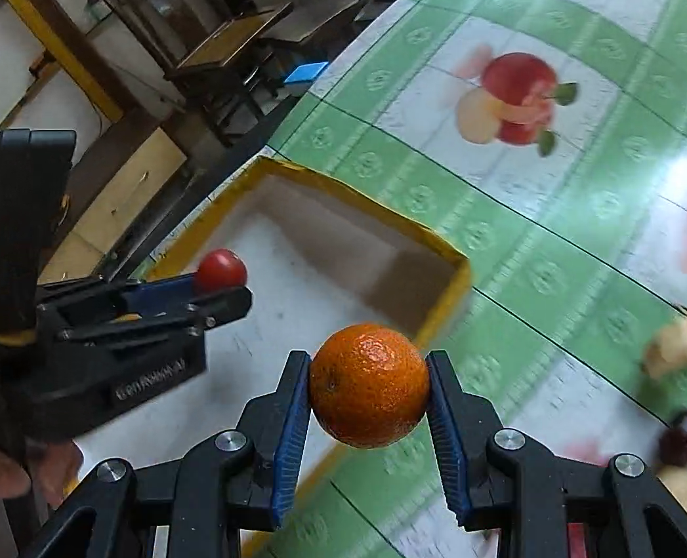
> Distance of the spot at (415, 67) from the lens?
28.9 cm
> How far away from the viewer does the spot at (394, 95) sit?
29.2 cm
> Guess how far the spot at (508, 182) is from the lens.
24.8 cm
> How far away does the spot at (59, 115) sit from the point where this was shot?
146.7 cm
